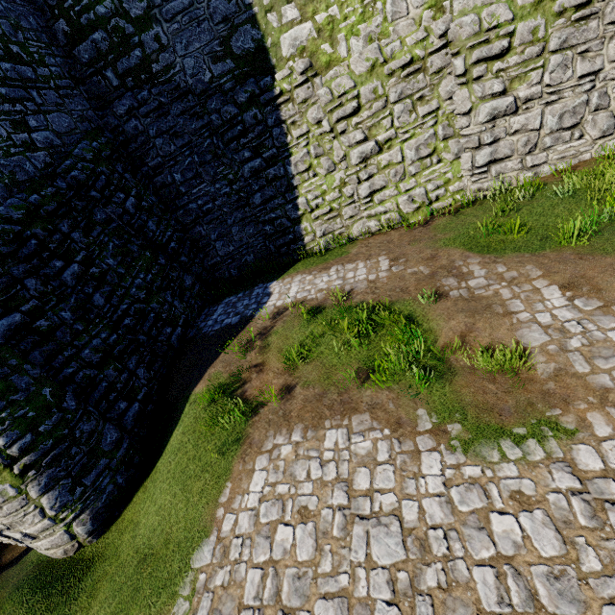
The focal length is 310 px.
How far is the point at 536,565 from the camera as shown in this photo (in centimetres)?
315

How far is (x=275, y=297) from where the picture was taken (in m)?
9.50

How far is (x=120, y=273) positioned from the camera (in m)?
8.49

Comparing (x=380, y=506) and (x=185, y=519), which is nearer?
(x=380, y=506)

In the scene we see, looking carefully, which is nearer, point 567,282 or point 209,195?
point 567,282

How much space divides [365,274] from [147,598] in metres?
7.64

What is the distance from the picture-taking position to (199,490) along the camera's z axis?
5.49m

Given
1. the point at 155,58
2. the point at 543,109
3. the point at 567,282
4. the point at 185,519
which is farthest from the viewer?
the point at 155,58

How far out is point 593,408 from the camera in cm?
406

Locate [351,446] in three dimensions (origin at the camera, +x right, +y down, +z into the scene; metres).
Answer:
(0.71, 2.25, 4.98)

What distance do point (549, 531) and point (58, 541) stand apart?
7793mm

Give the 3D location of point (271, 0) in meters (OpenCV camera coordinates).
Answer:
(-1.00, -8.53, 8.54)

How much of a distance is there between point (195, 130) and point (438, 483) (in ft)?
38.7

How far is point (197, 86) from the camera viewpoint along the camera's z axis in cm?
983

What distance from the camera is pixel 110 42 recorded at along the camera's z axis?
31.0ft

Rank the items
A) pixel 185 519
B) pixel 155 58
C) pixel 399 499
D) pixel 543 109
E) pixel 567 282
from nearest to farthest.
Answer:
1. pixel 399 499
2. pixel 185 519
3. pixel 567 282
4. pixel 543 109
5. pixel 155 58

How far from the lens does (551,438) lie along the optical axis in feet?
13.1

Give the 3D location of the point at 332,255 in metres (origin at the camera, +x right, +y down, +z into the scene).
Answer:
(0.83, -1.78, 10.45)

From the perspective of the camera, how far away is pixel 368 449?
484cm

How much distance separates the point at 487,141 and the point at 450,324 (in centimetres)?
650

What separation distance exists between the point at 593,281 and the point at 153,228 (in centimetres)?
1122

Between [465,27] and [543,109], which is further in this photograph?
[543,109]

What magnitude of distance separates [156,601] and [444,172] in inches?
468
